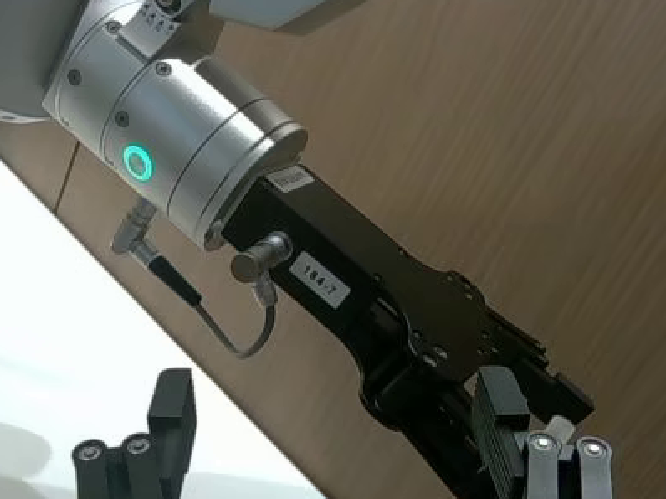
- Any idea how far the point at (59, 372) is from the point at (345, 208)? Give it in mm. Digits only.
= 337
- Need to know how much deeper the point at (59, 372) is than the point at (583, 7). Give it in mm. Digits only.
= 74
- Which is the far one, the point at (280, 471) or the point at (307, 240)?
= point at (280, 471)
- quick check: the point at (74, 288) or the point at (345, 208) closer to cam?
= point at (345, 208)
